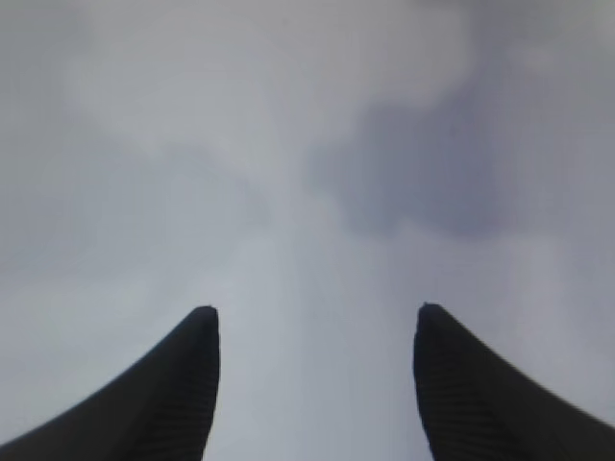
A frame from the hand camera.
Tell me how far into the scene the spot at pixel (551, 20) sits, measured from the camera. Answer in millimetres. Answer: About 230 mm.
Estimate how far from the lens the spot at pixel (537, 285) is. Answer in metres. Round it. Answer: Roughly 0.23 m.
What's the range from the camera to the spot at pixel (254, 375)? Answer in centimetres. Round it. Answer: Somewhere near 24 cm.
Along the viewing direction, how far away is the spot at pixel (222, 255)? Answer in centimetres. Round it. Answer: It's roughly 24 cm from the lens.
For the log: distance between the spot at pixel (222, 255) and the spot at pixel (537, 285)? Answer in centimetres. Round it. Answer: I get 16 cm.
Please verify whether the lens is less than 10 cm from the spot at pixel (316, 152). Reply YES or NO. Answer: NO
